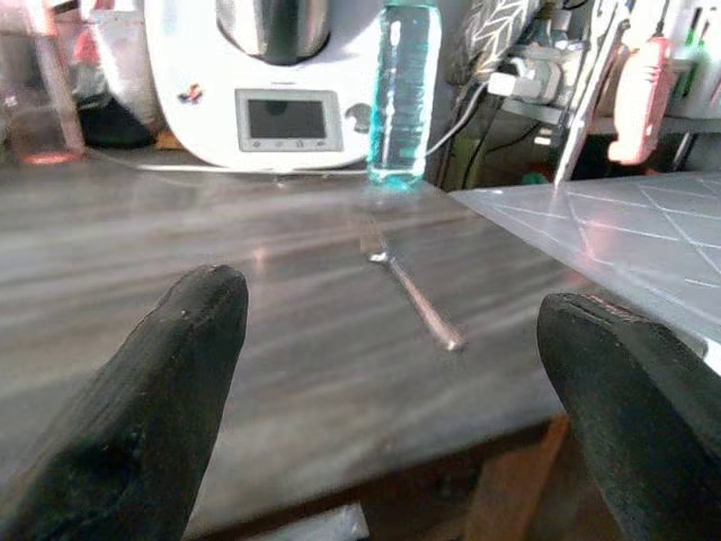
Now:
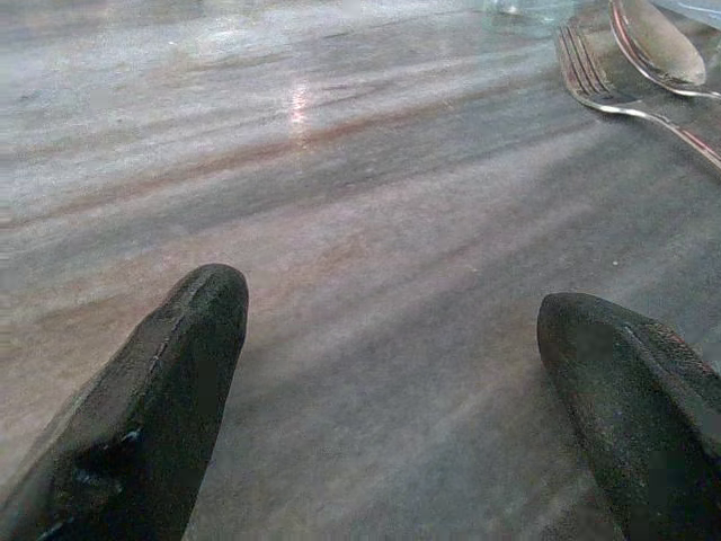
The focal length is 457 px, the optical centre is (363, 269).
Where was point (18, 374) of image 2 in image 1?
[51, 345]
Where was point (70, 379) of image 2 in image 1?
[69, 346]
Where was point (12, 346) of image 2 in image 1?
[50, 338]
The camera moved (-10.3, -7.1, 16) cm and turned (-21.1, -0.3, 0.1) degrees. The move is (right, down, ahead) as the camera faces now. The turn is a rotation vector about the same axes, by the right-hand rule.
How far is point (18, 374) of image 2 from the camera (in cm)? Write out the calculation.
Match in image 1: (51, 345)
Lens distortion: small
Corrected for the turn = (51, 345) rotated by (21.1, 0.3, -0.1) degrees = (52, 175)
Disparity in y = 175 - 374 = -199 px
Pixels from centre = 175 - 269 = -94 px
Depth = (focal length × move down - pixels from centre × move ahead) / disparity = (457 × (-7.1) - (-94) × 16) / (-199) = (-3244.7 - (-1504)) / (-199) = -1740.7 / (-199) = 8.7 cm
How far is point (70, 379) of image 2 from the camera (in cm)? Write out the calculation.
Match in image 1: (69, 346)
Lens distortion: small
Corrected for the turn = (69, 346) rotated by (21.1, 0.3, -0.1) degrees = (71, 176)
Disparity in y = 176 - 379 = -203 px
Pixels from centre = 176 - 269 = -93 px
Depth = (focal length × move down - pixels from centre × move ahead) / disparity = (457 × (-7.1) - (-93) × 16) / (-203) = (-3244.7 - (-1488)) / (-203) = -1756.7 / (-203) = 8.7 cm
